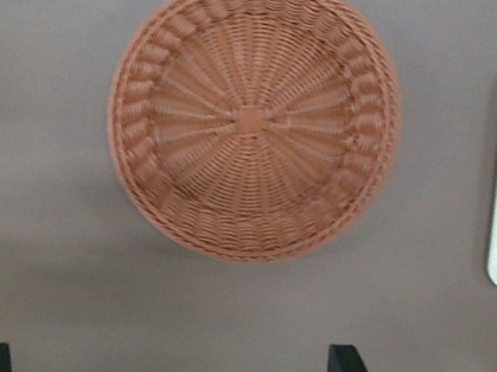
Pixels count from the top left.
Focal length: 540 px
what correction lines the end effector up with the empty basket @ (252,114)? horizontal and vertical right 5.6 centimeters; up 5.1 centimeters
From the tips of the fingers, how far forward along the approach axis is the empty basket @ (252,114)? 43.4 centimeters
